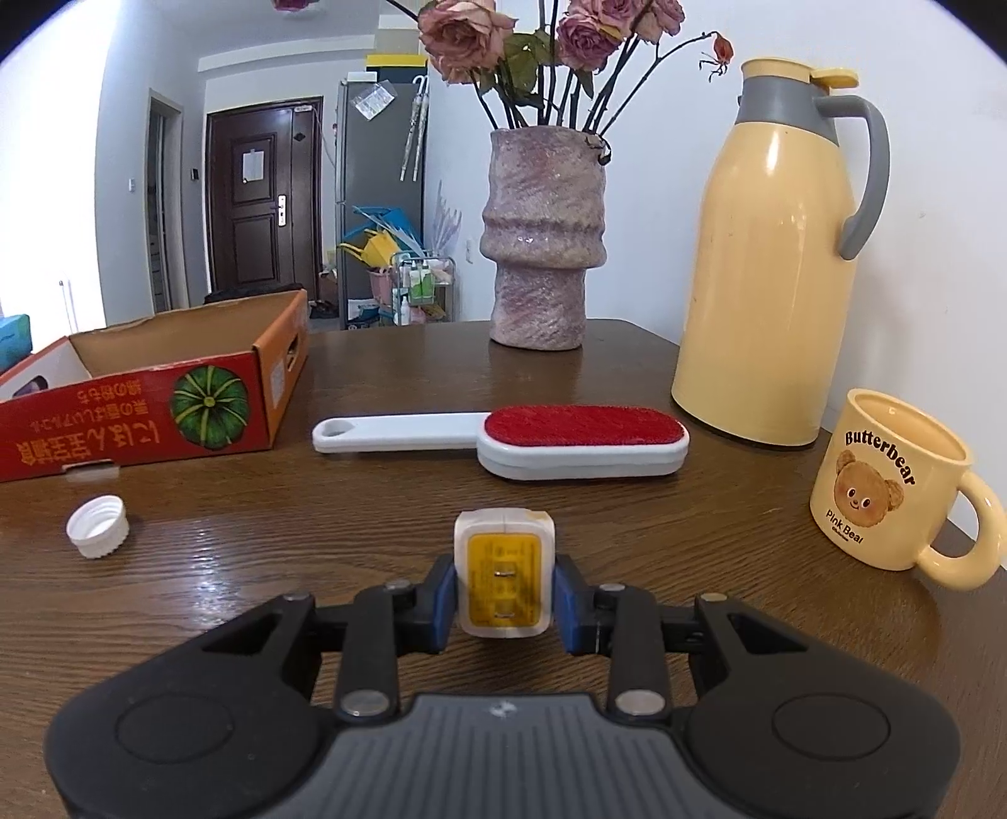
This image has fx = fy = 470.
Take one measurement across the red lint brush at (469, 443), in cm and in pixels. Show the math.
Physical span ≈ 22.8 cm
Opposite edges: (313, 443), (688, 443)
Span in the image = 688 - 313 = 375 px
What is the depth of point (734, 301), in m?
0.299
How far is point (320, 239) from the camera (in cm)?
392.2
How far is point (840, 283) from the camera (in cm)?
25.9
